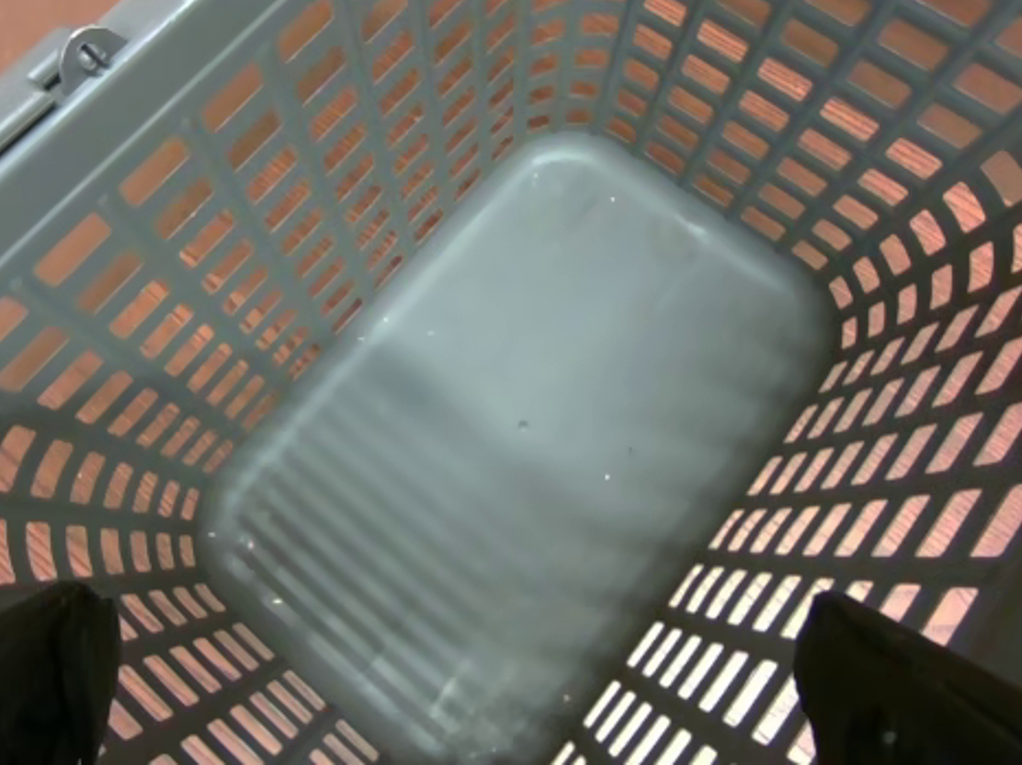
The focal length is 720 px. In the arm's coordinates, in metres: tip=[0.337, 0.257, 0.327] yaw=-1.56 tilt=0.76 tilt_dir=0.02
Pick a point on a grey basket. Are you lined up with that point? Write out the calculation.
Grey basket: at (391, 487)
Spot straight below the gripper: (449, 606)
Error right in the picture ≈ -0.028 m
Error up in the picture ≈ 0.055 m
Picture right, in the arm's axes = (cos(yaw), sin(yaw)) = (cos(-1.56), sin(-1.56)) = (0.011, -1.000)
Picture up, in the arm's axes = (-sin(yaw), cos(yaw)) = (1.000, 0.011)
Move = error right × picture right + error up × picture up = -0.028 × (0.011, -1.000) + 0.055 × (1.000, 0.011) = (0.055, 0.029) m
Target = tip + move = (0.337, 0.257) + (0.055, 0.029) = (0.392, 0.286) m
Length of the move = √(0.055² + 0.029²) = 0.062 m
Lined up (within 0.02 m)? 0.062 ≥ 0.02, so no
